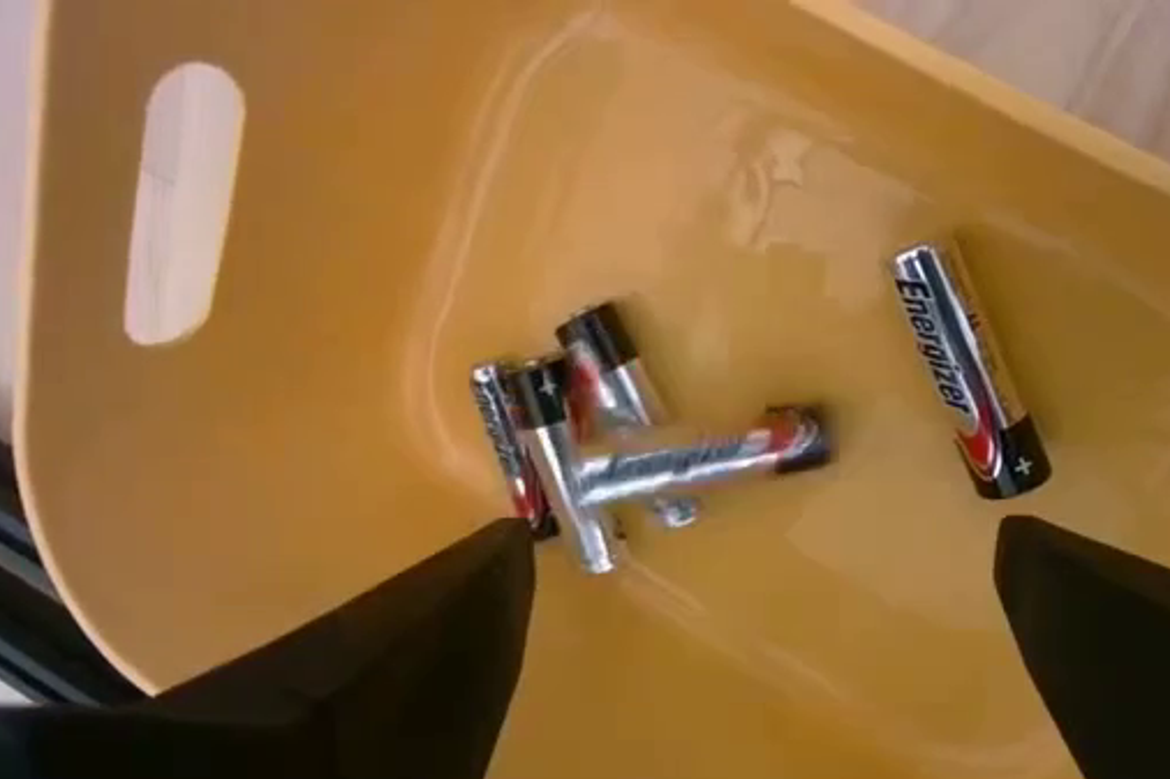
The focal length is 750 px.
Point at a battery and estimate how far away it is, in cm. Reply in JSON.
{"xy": [997, 440], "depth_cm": 14.0}
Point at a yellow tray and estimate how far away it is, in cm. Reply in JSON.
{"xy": [519, 160], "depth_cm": 15.9}
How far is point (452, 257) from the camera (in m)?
0.170
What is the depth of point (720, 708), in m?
0.173
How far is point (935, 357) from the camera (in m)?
0.141
